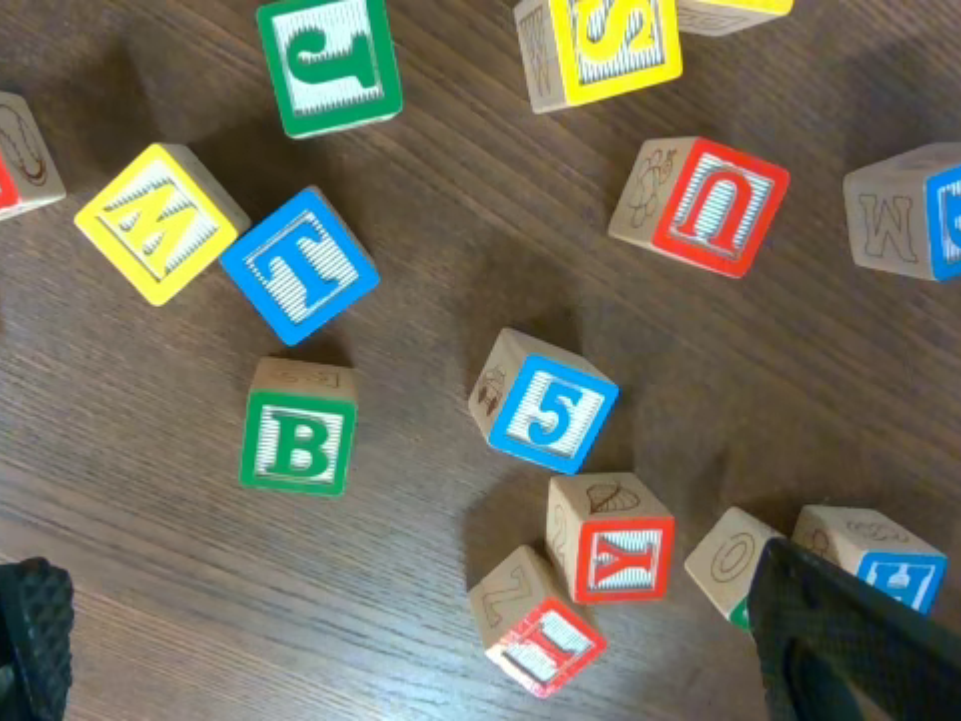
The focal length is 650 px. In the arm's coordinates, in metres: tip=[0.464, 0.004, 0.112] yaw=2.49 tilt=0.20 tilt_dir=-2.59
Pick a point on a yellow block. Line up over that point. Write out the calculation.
Yellow block: pixel (153, 221)
Going straight down, the gripper lands at: (362, 379)
Offset right in the image ≈ -0.054 m
Offset up in the image ≈ 0.047 m
Image right, in the arm's axes = (cos(yaw), sin(yaw)) = (cos(2.49), sin(2.49)) = (-0.795, 0.606)
Image up, in the arm's axes = (-sin(yaw), cos(yaw)) = (-0.606, -0.795)
Move = offset right × image right + offset up × image up = -0.054 × (-0.795, 0.606) + 0.047 × (-0.606, -0.795) = (0.014, -0.070) m
New position = tip + move = (0.464, 0.004) + (0.014, -0.070) = (0.478, -0.066) m
Distance to move = √(0.014² + (-0.070)²) = 0.071 m
Lined up before the move (within 0.02 m)? 0.071 ≥ 0.02, so no
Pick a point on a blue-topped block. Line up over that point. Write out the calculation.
Blue-topped block: pixel (299, 267)
Going straight down, the gripper lands at: (362, 379)
Offset right in the image ≈ -0.017 m
Offset up in the image ≈ 0.036 m
Image right, in the arm's axes = (cos(yaw), sin(yaw)) = (cos(2.49), sin(2.49)) = (-0.795, 0.606)
Image up, in the arm's axes = (-sin(yaw), cos(yaw)) = (-0.606, -0.795)
Move = offset right × image right + offset up × image up = -0.017 × (-0.795, 0.606) + 0.036 × (-0.606, -0.795) = (-0.008, -0.039) m
New position = tip + move = (0.464, 0.004) + (-0.008, -0.039) = (0.456, -0.035) m
Distance to move = √((-0.008)² + (-0.039)²) = 0.040 m
Lined up before the move (within 0.02 m)? 0.040 ≥ 0.02, so no
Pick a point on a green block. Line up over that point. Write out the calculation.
Green block: pixel (325, 37)
Going straight down, the gripper lands at: (362, 379)
Offset right in the image ≈ -0.010 m
Offset up in the image ≈ 0.091 m
Image right, in the arm's axes = (cos(yaw), sin(yaw)) = (cos(2.49), sin(2.49)) = (-0.795, 0.606)
Image up, in the arm's axes = (-sin(yaw), cos(yaw)) = (-0.606, -0.795)
Move = offset right × image right + offset up × image up = -0.010 × (-0.795, 0.606) + 0.091 × (-0.606, -0.795) = (-0.047, -0.078) m
New position = tip + move = (0.464, 0.004) + (-0.047, -0.078) = (0.417, -0.074) m
Distance to move = √((-0.047)² + (-0.078)²) = 0.091 m
Lined up before the move (within 0.02 m)? 0.091 ≥ 0.02, so no
